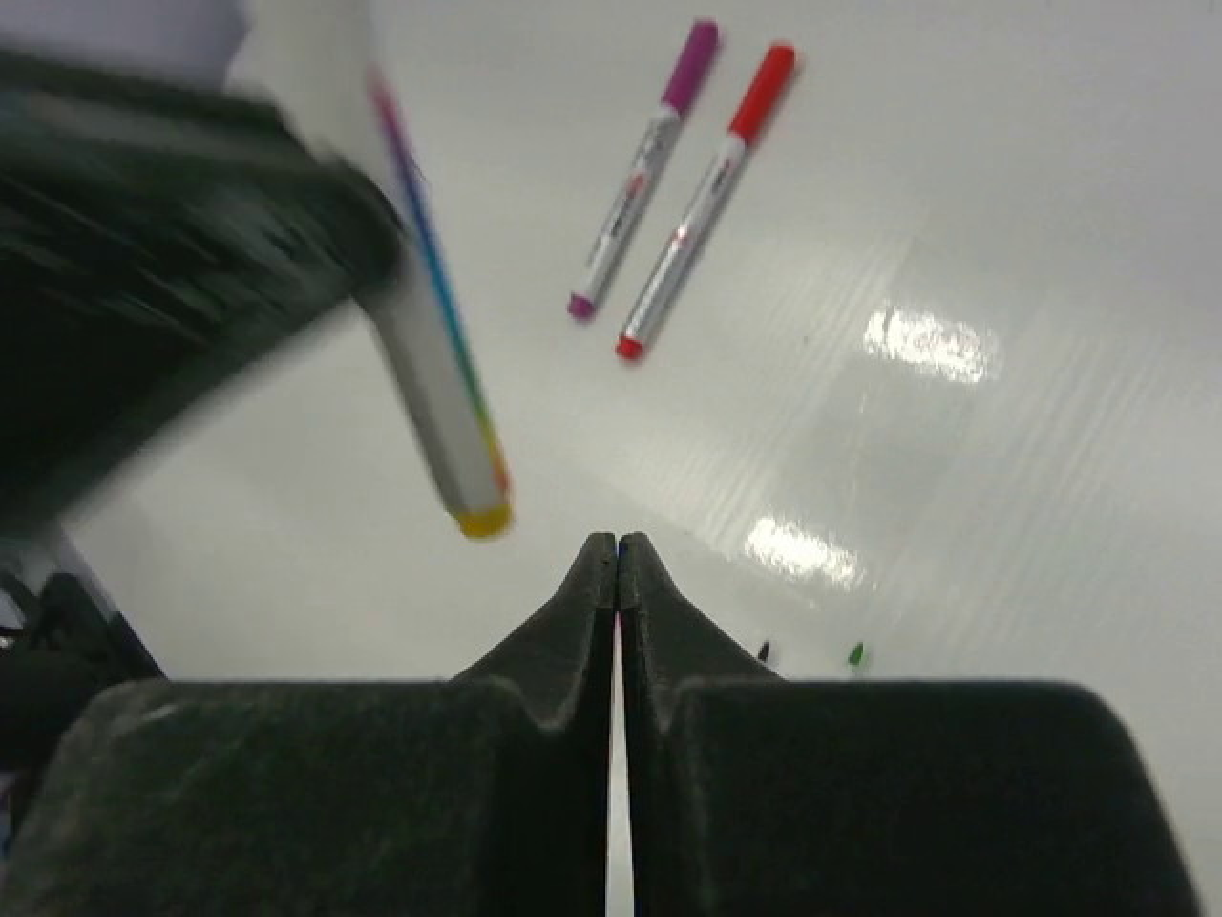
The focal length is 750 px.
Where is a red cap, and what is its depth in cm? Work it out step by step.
Pixel: (778, 65)
Endpoints: (740, 135), (788, 46)
Apparent size = √((788 − 740)² + (135 − 46)²) = 101 px
Physical size ≈ 4.1 cm
Depth = focal length × physical size ÷ apparent size = 750 × 4.1 ÷ 101 = 30.4 cm
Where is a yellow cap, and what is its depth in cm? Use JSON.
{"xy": [485, 524], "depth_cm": 11.0}
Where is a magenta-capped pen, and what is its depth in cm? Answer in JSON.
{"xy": [659, 138], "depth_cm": 32.4}
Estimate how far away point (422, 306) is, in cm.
8.5
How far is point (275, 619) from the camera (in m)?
0.375
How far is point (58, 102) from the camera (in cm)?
6.8
